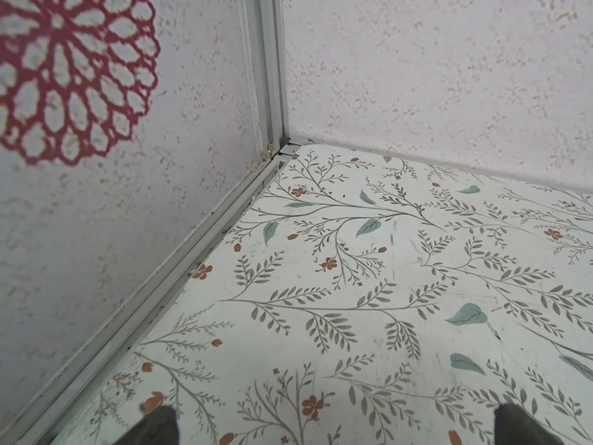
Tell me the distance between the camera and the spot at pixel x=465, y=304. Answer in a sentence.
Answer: From where the picture was taken, the spot at pixel x=465, y=304 is about 247 millimeters away.
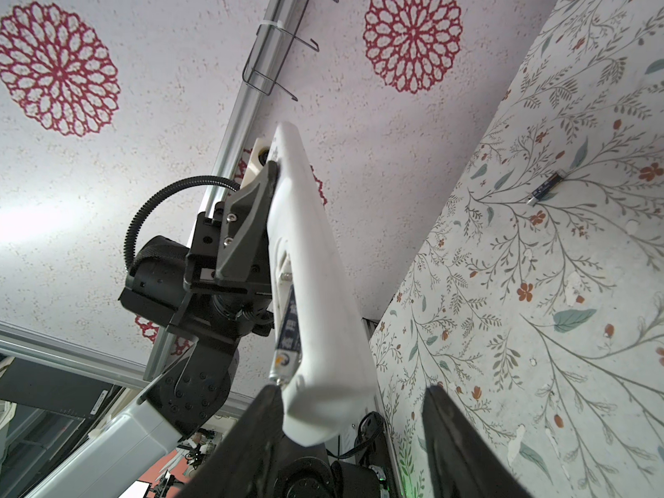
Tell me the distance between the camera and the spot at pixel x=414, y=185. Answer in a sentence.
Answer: From where the picture was taken, the spot at pixel x=414, y=185 is about 532 millimeters away.
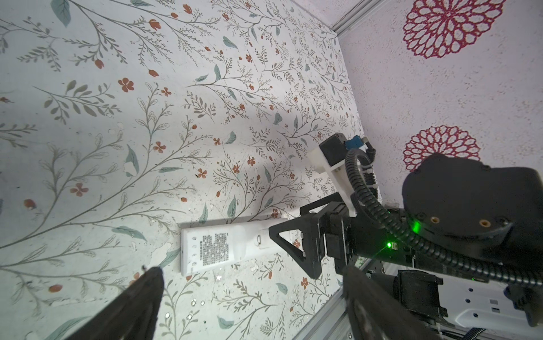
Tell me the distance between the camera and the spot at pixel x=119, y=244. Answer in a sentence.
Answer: From where the picture was taken, the spot at pixel x=119, y=244 is about 196 millimeters away.
